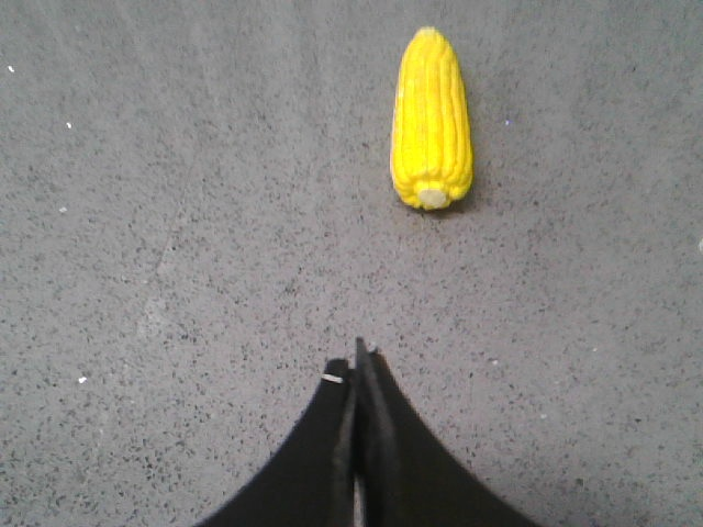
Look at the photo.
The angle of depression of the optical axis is 54 degrees.
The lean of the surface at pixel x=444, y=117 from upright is 81 degrees.
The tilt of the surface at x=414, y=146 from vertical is 66 degrees.
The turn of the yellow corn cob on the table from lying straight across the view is 86 degrees.
